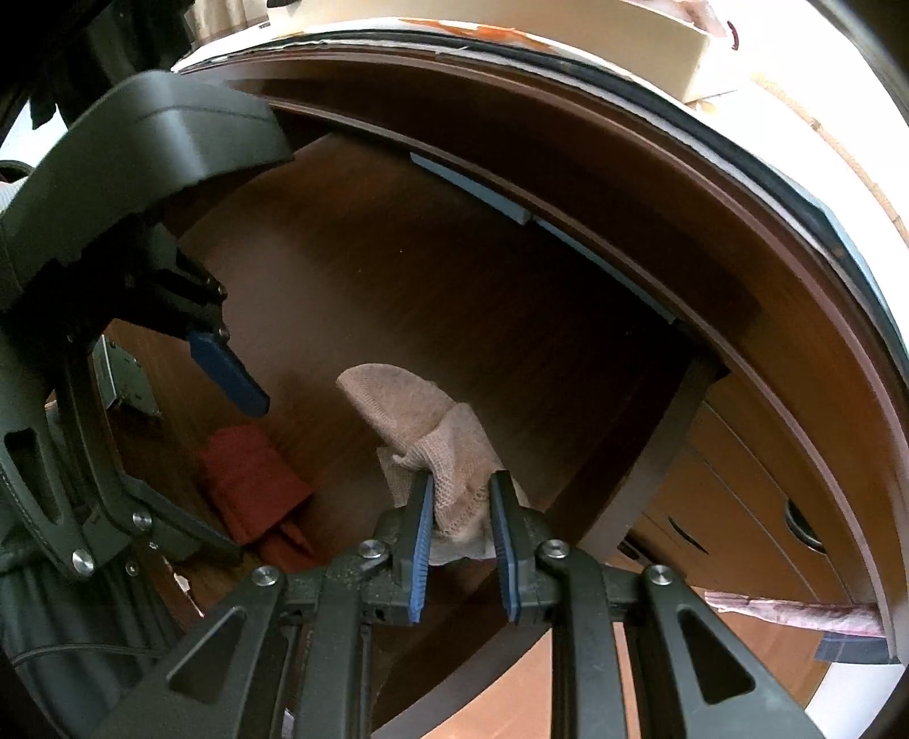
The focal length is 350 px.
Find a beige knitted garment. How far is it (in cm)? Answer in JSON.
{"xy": [430, 432], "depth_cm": 13.5}
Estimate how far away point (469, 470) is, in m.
0.123
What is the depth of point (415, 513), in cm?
9.6
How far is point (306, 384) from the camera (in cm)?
21.0
